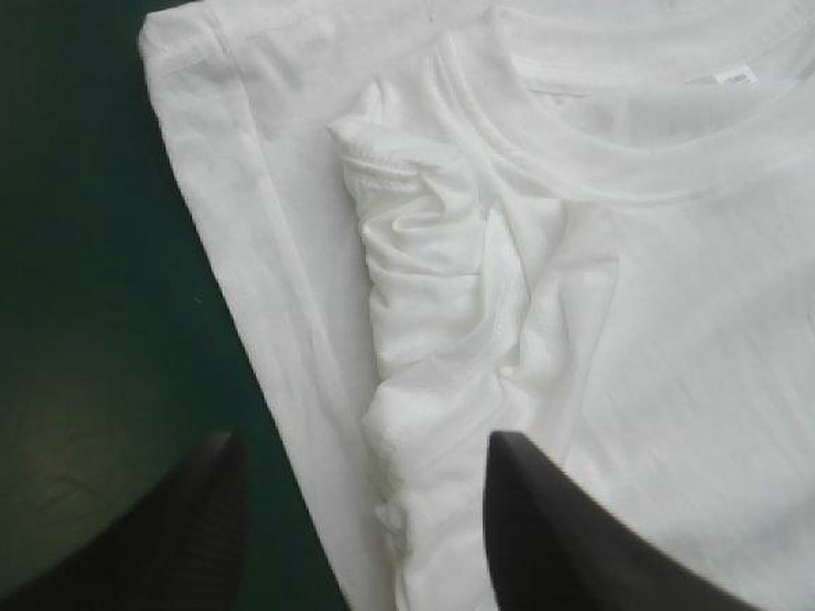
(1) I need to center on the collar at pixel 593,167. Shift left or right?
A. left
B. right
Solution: B
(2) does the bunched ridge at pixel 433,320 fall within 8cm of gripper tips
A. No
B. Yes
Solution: A
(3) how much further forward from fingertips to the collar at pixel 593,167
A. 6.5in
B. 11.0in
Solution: A
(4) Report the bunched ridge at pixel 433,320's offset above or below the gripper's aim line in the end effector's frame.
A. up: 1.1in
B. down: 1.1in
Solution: B
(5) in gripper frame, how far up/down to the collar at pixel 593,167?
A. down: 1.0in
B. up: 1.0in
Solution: B
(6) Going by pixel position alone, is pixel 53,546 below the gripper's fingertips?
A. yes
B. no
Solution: A
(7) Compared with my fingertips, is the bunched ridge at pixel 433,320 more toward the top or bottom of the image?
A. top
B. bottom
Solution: A
